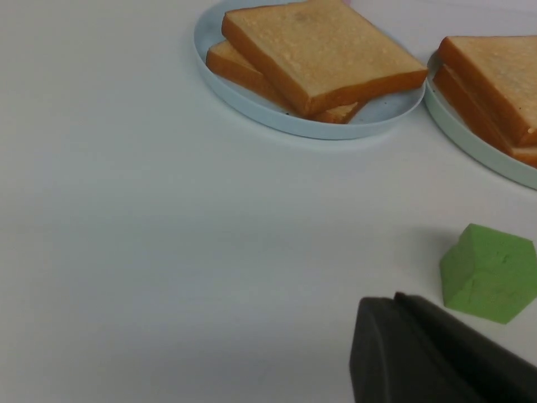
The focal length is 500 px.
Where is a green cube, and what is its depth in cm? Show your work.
Location: (492, 279)
Edges: (480, 316), (504, 232)
Size in pixels = √((504 - 480)² + (316 - 232)²) = 87 px
Real size ≈ 4.6 cm
Distance = focal length × real size / size in pixels = 500 × 4.6 / 87 = 26.4 cm
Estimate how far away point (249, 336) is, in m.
0.242
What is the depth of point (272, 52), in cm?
35.7
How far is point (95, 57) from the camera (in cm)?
38.7
